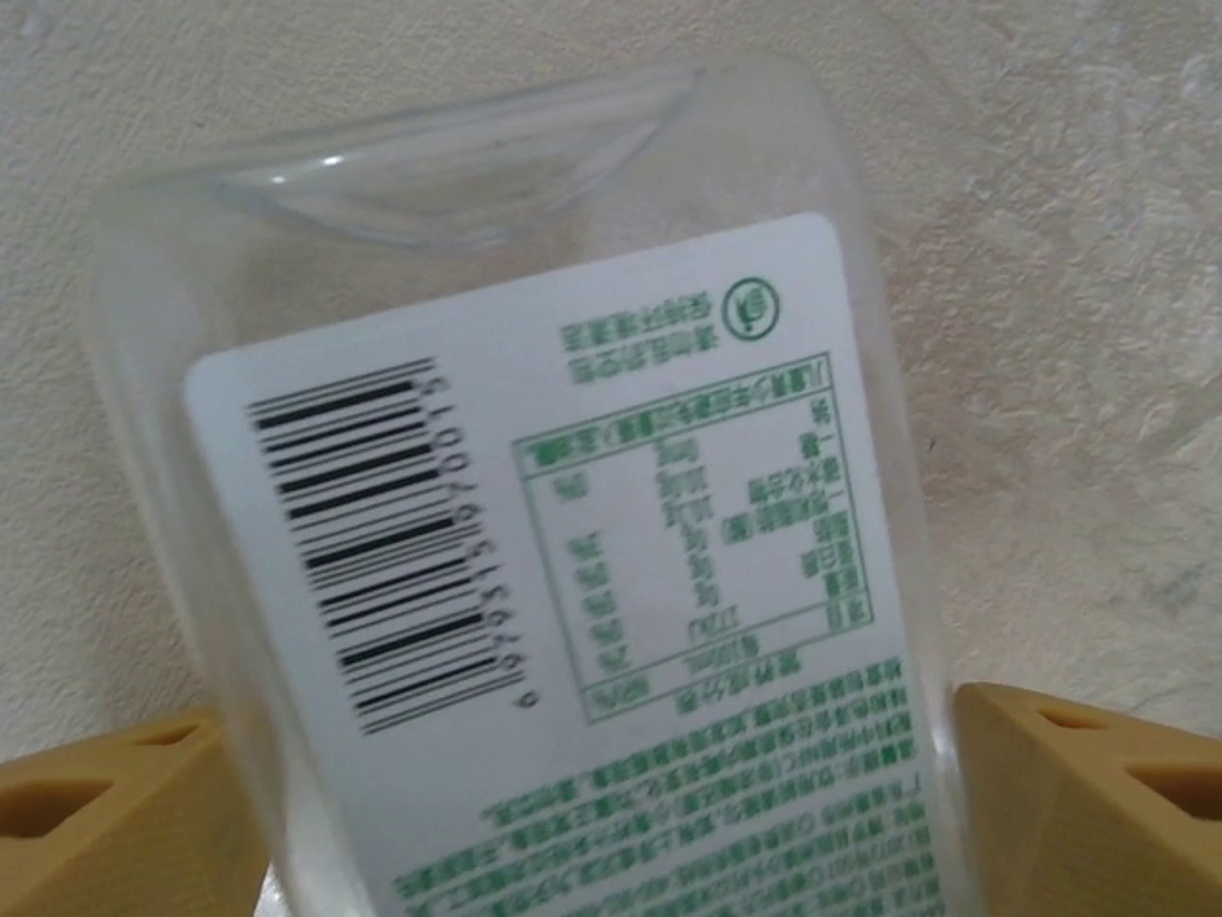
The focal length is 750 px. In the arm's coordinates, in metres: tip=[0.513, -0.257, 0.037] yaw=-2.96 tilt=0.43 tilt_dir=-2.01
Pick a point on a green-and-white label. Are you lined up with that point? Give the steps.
Green-and-white label: at (493, 577)
Going straight down, the gripper lands at: (609, 725)
Gap right in the picture: about -0.018 m
Gap up in the picture: about 0.029 m
Picture right, in the arm's axes = (cos(yaw), sin(yaw)) = (cos(-2.96), sin(-2.96)) = (-0.984, -0.181)
Picture up, in the arm's axes = (-sin(yaw), cos(yaw)) = (0.181, -0.984)
Move = gap right * picture right + gap up * picture up = -0.018 * (-0.984, -0.181) + 0.029 * (0.181, -0.984) = (0.023, -0.025) m
New position = tip + move = (0.513, -0.257) + (0.023, -0.025) = (0.536, -0.282) m
Distance to move = sqrt(0.023^2 + (-0.025)^2) = 0.034 m
Lined up (within 0.02 m)? 0.034 >= 0.02, so no
